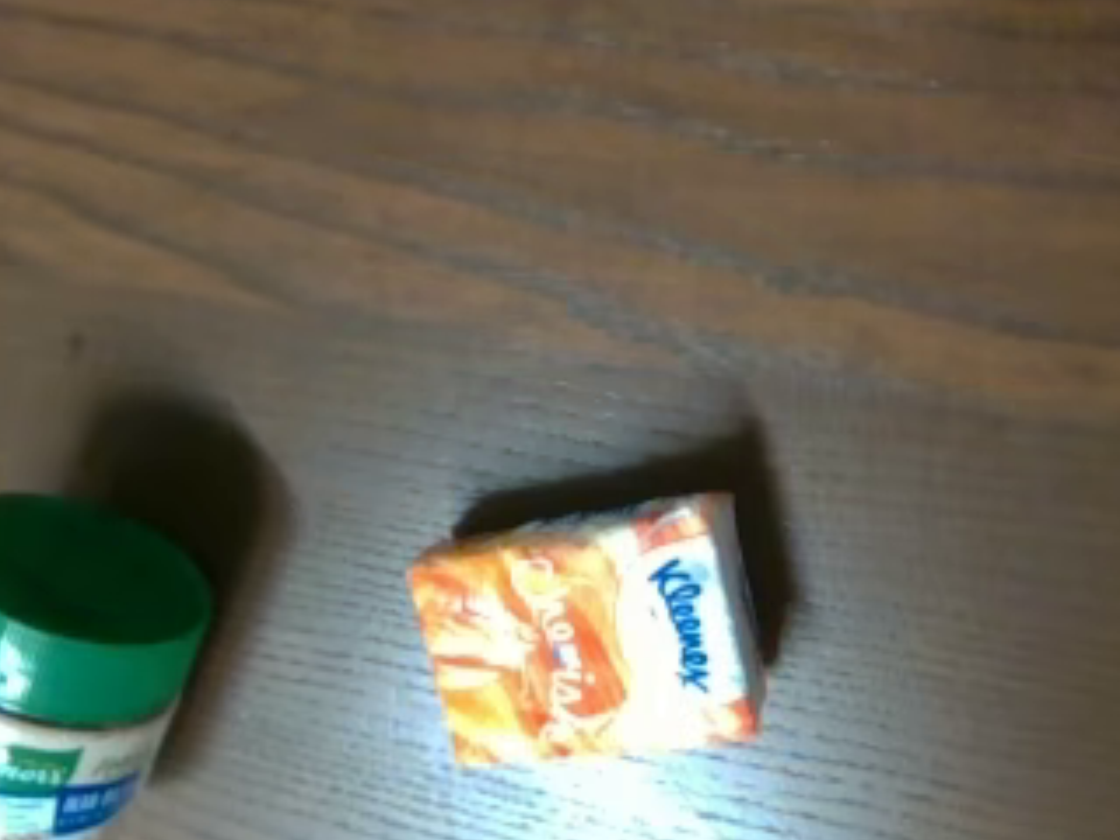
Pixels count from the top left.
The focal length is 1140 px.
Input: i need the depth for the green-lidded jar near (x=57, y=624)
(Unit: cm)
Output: 25.5 cm
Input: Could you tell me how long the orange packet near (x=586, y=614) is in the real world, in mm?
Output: 73 mm
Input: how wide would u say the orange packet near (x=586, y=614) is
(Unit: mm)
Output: 51 mm
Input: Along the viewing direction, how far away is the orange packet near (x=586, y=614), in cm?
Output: 24.6 cm
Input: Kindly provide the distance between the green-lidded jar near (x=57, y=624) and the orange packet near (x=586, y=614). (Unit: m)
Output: 0.119 m
